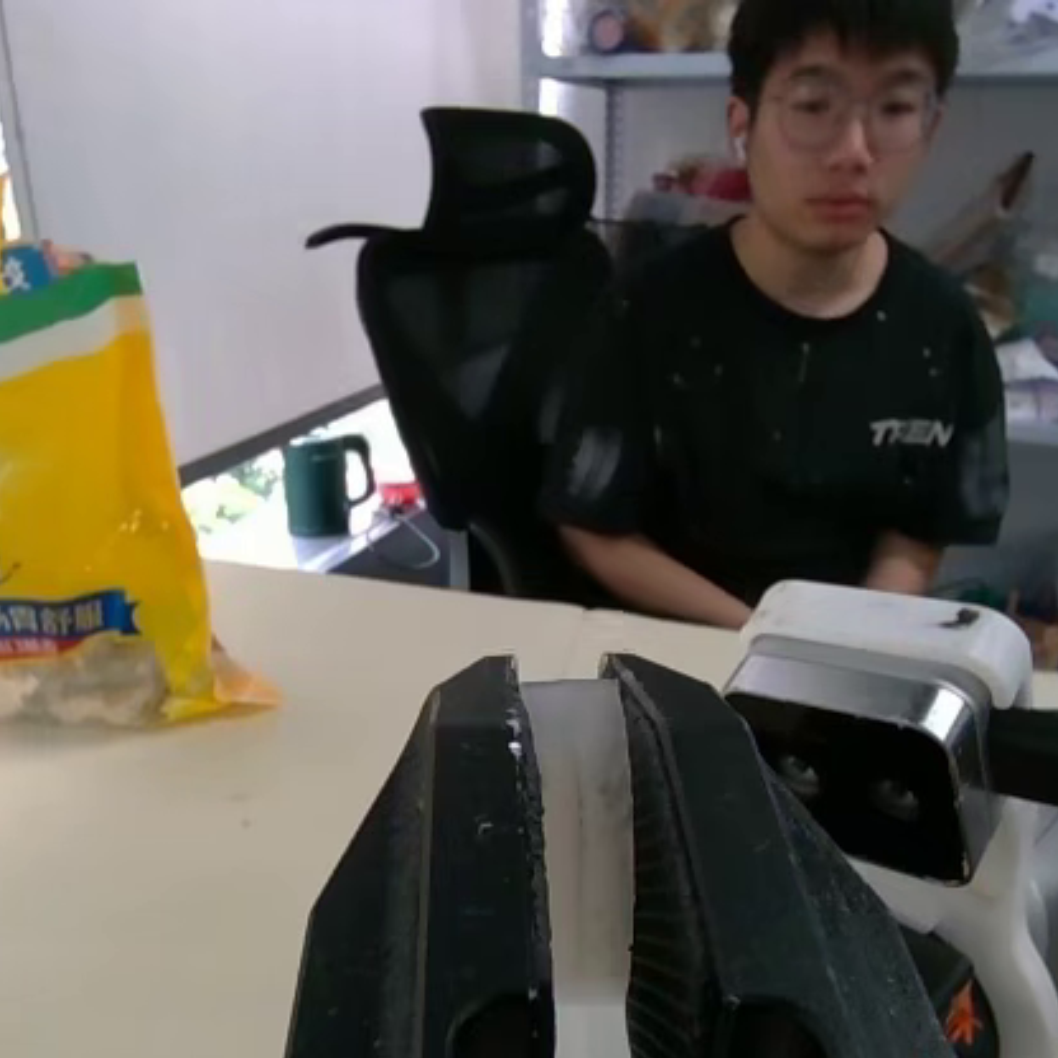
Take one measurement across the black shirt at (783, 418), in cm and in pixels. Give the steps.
Physical size ≈ 43.9 cm
Edge pixels: (565, 402), (1003, 435)
Size in pixels = √((1003 - 565)² + (435 - 402)²) = 439 px
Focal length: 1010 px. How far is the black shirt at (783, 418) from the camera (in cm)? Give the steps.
Depth = focal length · physical size / size in pixels = 1010 · 43.9 / 439 = 101.0 cm
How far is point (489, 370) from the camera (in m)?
1.115
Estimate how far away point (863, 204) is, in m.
0.847
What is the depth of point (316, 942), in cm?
6.6
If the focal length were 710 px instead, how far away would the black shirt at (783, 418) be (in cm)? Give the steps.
Depth = focal length · physical size / size in pixels = 710 · 43.9 / 439 = 71.0 cm
